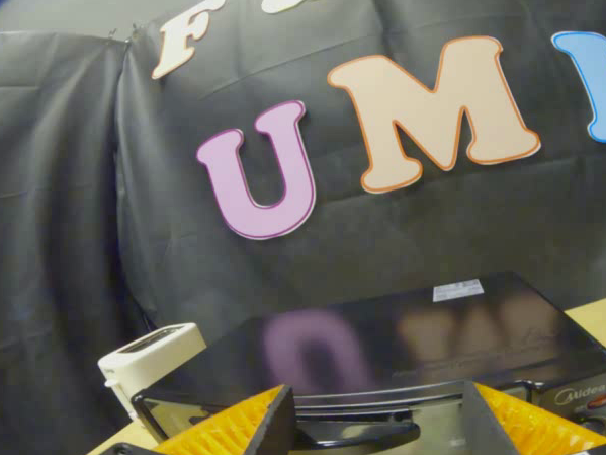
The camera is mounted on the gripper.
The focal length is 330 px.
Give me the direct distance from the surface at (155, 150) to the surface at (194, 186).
21 cm
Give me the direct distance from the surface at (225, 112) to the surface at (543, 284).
84 cm
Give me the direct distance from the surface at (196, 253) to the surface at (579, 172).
89 cm
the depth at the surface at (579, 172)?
47 cm
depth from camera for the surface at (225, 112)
77 cm
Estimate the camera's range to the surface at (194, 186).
81 cm
